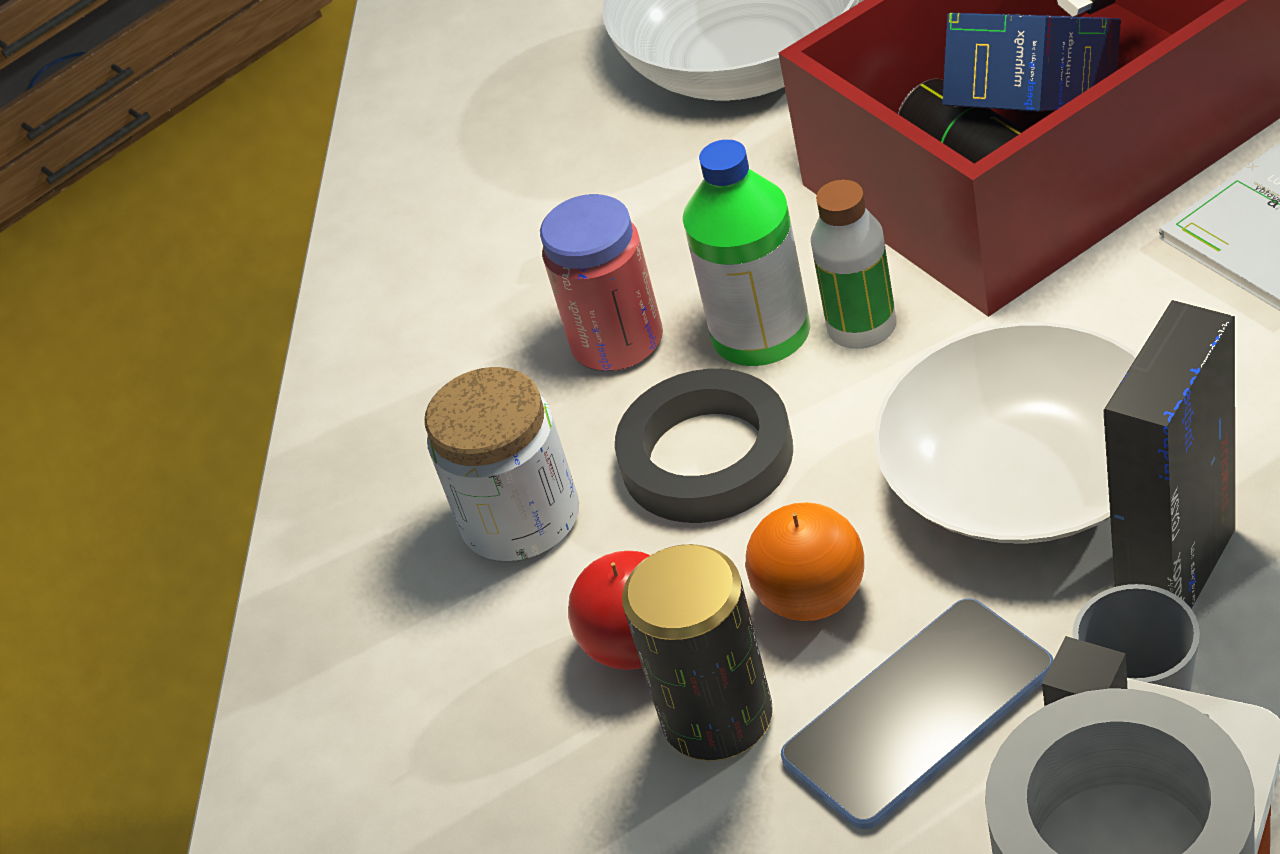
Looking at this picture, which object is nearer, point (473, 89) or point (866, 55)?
point (866, 55)

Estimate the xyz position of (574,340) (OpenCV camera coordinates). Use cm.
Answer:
(-4.4, -5.8, 149.0)

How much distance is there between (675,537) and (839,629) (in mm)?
133

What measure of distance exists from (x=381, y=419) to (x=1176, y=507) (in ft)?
1.874

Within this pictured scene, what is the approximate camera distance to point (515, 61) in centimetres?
177.1

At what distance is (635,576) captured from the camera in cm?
121.1

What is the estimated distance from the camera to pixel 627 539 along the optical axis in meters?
1.396

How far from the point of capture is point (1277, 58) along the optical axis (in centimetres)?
150.8

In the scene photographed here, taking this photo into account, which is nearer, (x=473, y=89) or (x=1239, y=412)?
(x=1239, y=412)

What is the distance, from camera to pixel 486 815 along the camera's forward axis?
1.271 metres

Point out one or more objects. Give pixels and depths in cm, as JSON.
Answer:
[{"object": "bottle", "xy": [745, 260], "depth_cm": 141.2}, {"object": "bowl", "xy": [714, 41], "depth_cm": 173.1}]

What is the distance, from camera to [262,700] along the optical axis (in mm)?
1363

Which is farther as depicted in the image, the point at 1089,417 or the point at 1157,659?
the point at 1089,417

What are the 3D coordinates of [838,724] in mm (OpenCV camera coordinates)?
(113, 169, 1257)

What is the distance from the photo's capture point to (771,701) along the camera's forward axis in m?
1.276

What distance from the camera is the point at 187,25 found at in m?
3.024

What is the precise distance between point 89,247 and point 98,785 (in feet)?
3.065

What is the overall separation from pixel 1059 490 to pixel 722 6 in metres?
0.579
